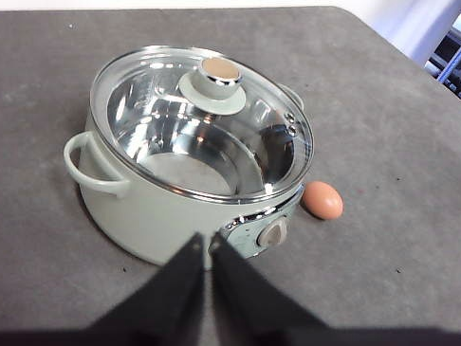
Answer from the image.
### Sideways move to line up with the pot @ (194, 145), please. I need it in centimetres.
left: 1.6 cm

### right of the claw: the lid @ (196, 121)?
no

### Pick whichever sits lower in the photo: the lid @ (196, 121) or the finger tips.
the finger tips

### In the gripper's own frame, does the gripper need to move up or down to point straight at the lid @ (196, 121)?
down

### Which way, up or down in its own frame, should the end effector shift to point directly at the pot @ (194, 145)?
down

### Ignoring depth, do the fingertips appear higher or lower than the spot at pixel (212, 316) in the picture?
higher

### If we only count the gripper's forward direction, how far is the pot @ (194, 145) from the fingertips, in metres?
0.423 m

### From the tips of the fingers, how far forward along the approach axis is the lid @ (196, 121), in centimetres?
41.3 cm

